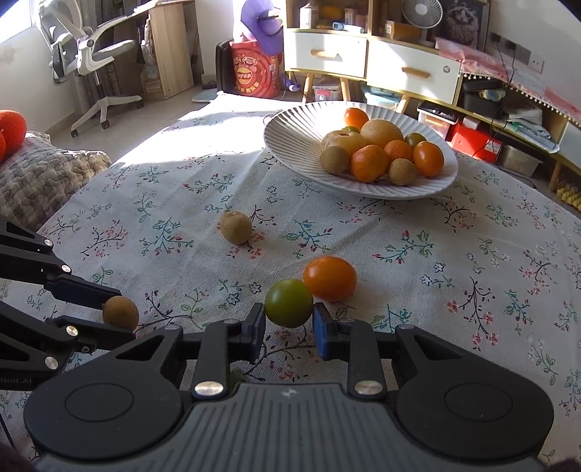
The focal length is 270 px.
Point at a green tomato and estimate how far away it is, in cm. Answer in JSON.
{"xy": [288, 303], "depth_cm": 14.0}
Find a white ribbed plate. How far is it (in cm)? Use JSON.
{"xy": [291, 138], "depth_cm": 27.7}
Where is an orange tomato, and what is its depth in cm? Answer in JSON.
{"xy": [329, 278], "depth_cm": 16.7}
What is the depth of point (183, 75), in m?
1.496
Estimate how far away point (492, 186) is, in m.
0.273
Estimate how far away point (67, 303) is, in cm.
17.0
